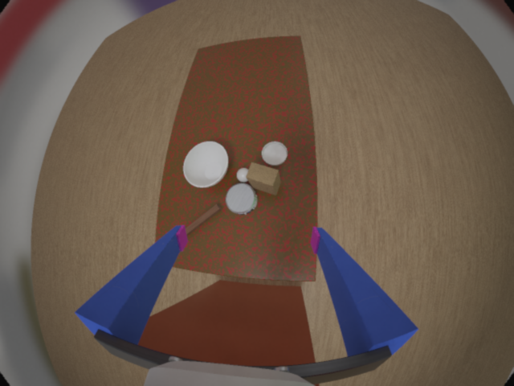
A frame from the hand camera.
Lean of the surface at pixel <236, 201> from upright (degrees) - 90°
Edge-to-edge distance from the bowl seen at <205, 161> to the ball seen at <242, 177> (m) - 0.031 metres
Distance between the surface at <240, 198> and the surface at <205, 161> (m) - 0.176 metres
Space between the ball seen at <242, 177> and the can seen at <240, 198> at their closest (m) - 0.007 metres
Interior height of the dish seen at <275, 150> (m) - 0.009 metres
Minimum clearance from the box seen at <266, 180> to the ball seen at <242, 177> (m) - 0.017 metres
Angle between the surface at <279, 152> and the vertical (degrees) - 90°
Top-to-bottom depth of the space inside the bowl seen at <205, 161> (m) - 0.065 metres
